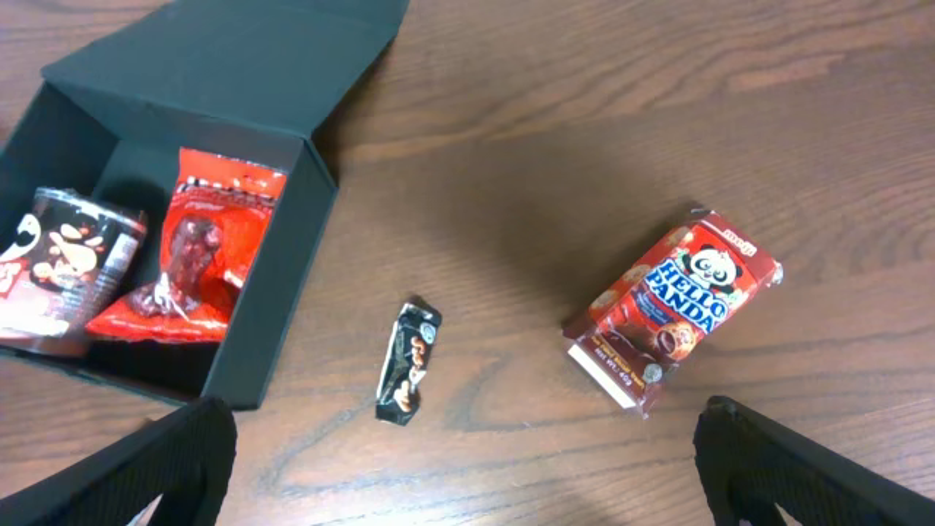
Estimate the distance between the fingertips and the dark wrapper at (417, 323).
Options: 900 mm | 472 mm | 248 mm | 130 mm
248 mm

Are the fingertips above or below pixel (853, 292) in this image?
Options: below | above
below

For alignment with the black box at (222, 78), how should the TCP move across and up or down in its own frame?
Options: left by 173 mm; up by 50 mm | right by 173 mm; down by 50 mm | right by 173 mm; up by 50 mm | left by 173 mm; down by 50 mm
left by 173 mm; up by 50 mm

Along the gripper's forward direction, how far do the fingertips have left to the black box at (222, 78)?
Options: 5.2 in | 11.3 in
11.3 in

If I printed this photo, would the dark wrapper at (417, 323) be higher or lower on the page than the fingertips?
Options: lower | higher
higher

